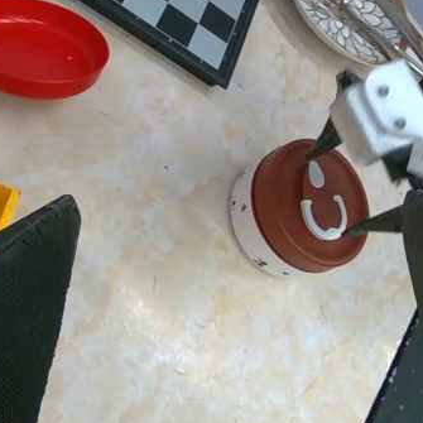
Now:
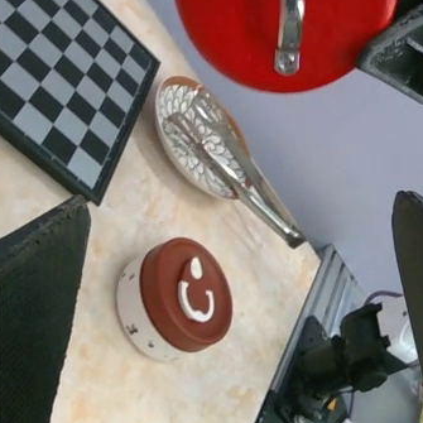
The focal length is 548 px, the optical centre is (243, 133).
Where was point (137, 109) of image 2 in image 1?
out of view
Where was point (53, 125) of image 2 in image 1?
[168, 3]
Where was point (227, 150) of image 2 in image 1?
[378, 7]
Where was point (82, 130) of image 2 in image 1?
[202, 4]
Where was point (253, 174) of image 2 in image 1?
[409, 33]
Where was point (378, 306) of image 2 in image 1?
out of view
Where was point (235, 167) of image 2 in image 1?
[387, 26]
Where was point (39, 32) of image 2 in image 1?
out of view
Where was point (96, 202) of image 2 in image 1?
[223, 85]
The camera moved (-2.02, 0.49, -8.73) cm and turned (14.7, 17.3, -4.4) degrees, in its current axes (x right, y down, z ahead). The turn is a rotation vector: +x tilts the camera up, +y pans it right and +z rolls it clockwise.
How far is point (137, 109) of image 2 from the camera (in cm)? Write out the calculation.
Same point in image 1: out of view, so can't triangulate
Depth ~ 71.8 cm
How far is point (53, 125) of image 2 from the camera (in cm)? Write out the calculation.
Same point in image 1: (168, 3)
Lens distortion: small
Corrected for the turn = (168, 3) rotated by (-14.7, -17.3, 4.4) degrees = (-3, 129)
Shift in x = -3 - 53 = -56 px
Pixels from centre = -3 - 243 = -246 px
Depth = (focal length * move right - pixels from centre * move ahead) / shift = (548 * (-2.02) - (-246) * (-8.73)) / (-56) = (-1106.96 - 2147.58) / (-56) = -3254.54 / (-56) = 58.1 cm
